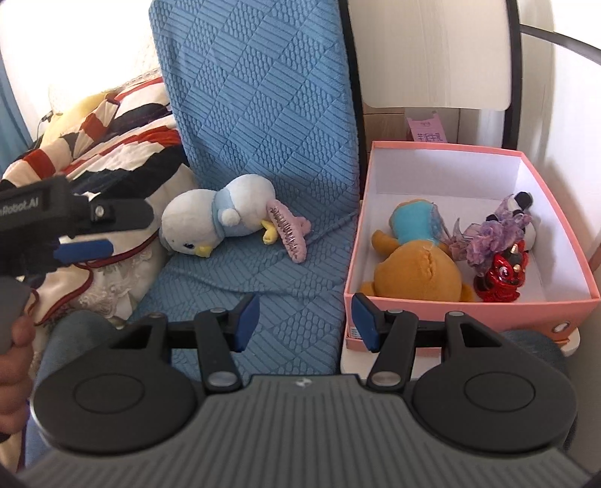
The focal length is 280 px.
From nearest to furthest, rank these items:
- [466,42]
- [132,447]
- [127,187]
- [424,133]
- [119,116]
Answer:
[132,447] → [466,42] → [127,187] → [119,116] → [424,133]

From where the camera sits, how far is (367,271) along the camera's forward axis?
0.385m

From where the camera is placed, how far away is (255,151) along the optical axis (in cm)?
49.7

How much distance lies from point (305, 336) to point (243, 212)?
0.744 ft

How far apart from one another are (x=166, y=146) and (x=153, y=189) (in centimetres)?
11.2

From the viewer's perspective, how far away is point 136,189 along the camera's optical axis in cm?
47.7

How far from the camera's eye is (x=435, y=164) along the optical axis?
46.2 centimetres

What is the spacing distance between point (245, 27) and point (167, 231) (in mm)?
378

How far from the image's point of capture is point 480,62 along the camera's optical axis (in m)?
0.351

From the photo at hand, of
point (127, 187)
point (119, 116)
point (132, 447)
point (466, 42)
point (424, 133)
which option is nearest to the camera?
point (132, 447)

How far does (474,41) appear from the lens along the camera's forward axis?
33.1 centimetres

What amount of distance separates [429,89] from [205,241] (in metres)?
0.478

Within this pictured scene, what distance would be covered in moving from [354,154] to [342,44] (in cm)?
18.5

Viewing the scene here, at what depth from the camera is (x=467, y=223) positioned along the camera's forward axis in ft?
1.440

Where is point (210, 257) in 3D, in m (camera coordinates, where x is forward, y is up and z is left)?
(0.504, -0.033, 0.182)

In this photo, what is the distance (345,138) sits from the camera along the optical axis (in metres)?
0.434

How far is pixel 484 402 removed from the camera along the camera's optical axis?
4.4 centimetres

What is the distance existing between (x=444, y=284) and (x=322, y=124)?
312 millimetres

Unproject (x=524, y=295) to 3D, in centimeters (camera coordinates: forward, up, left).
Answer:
(30.7, -8.0, -31.3)

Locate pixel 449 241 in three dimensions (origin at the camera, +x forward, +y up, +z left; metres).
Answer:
(0.354, -0.001, -0.198)

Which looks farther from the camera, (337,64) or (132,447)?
(337,64)

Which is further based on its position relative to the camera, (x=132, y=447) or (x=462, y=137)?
(x=462, y=137)
